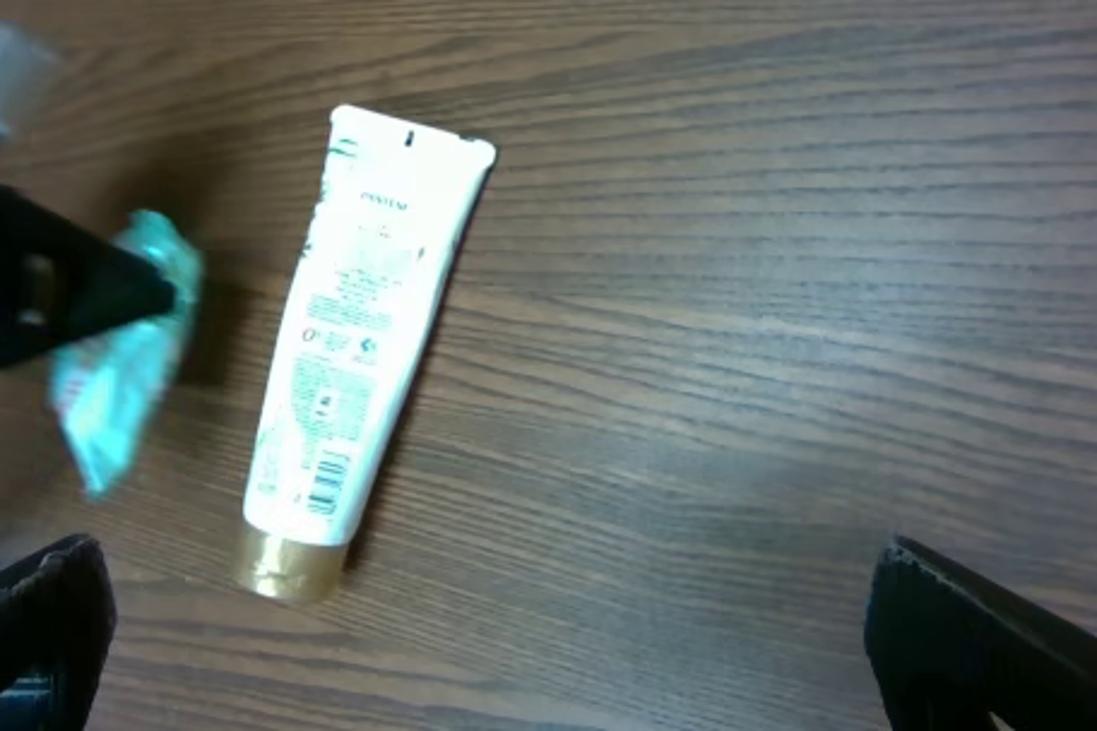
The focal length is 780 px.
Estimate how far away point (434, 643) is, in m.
0.339
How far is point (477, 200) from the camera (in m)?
0.359
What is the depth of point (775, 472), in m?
0.298
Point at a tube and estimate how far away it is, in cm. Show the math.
Pixel: (405, 169)
Edge pixels: (291, 599), (416, 125)
Size in the image = √((416 − 291)² + (599 − 125)²) = 490 px
Real size ≈ 21.2 cm
Distance = focal length × real size / size in the image = 780 × 21.2 / 490 = 33.7 cm
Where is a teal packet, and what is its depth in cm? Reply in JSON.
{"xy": [111, 373], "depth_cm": 35.3}
